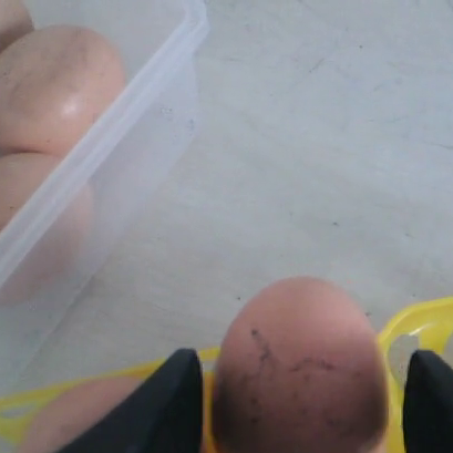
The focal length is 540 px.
Operator: Distance of the brown egg at column 298, row 388 from the gripper fingertips in centimeters? No need to be exact.
Robot: 2 cm.
